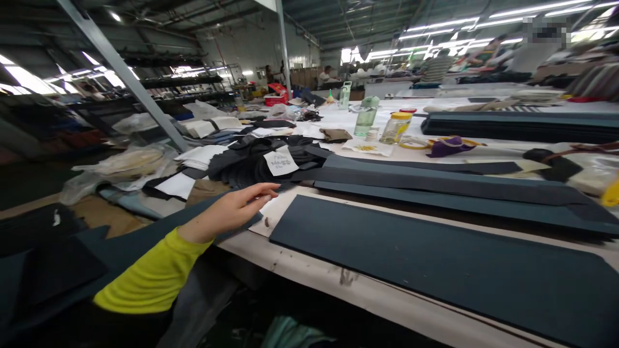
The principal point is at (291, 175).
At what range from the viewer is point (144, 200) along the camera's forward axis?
0.42m

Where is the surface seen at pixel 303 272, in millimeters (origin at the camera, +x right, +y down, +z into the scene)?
(19, 201, 237)

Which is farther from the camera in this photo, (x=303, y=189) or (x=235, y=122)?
(x=235, y=122)

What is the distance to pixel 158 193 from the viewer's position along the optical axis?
444mm

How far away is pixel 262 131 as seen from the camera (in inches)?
29.61

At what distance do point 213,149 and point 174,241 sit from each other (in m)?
0.50

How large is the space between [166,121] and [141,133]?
41.7 cm

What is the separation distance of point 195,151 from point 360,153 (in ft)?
2.03

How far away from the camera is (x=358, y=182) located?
1.195ft

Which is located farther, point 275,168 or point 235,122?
point 235,122

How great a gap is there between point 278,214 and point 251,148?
315 mm

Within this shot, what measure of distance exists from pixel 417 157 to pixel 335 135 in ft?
1.05

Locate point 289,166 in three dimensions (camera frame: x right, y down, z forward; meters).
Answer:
(-0.008, -0.033, 0.442)

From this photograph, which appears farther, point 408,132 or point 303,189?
point 408,132

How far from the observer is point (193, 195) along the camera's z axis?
0.40m

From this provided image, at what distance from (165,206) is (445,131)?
3.479ft

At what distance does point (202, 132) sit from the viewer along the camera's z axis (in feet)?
2.44

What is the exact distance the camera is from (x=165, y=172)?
1.739 feet

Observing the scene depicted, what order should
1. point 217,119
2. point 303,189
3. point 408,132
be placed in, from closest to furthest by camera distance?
1. point 303,189
2. point 408,132
3. point 217,119

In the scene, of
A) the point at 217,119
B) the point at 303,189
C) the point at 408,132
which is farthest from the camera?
the point at 217,119

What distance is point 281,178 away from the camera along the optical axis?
42.9 centimetres

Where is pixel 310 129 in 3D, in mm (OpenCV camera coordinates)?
(97, -324, 810)

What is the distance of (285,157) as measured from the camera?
45.8 centimetres
